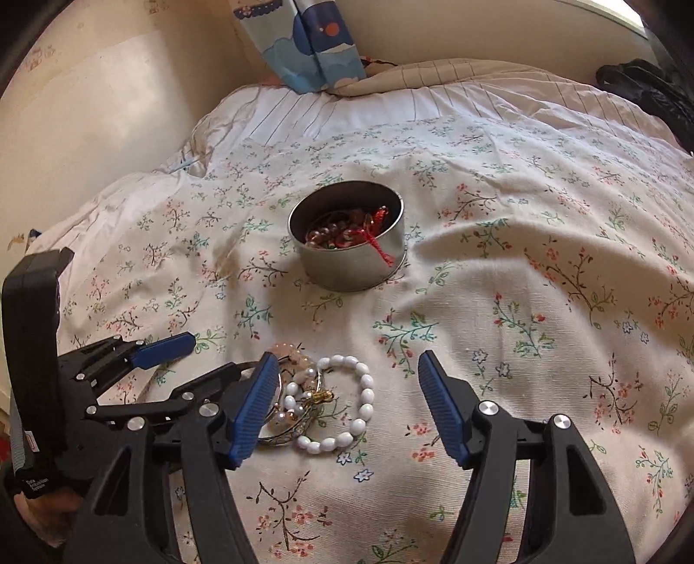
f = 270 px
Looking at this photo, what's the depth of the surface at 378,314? 7.6 inches
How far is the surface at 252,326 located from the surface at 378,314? 4.0 inches
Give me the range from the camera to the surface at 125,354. 5.4 inches
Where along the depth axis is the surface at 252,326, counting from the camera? 8.1 inches
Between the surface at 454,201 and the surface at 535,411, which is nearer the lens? the surface at 535,411
